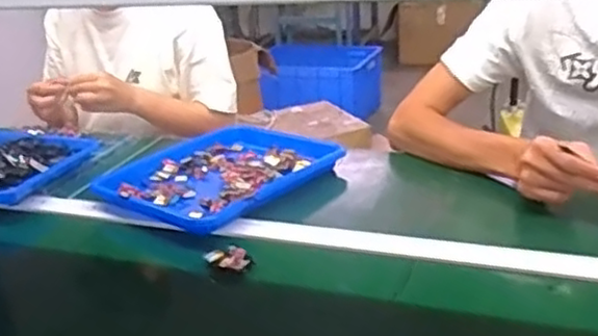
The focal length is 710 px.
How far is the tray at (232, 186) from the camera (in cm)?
107.0
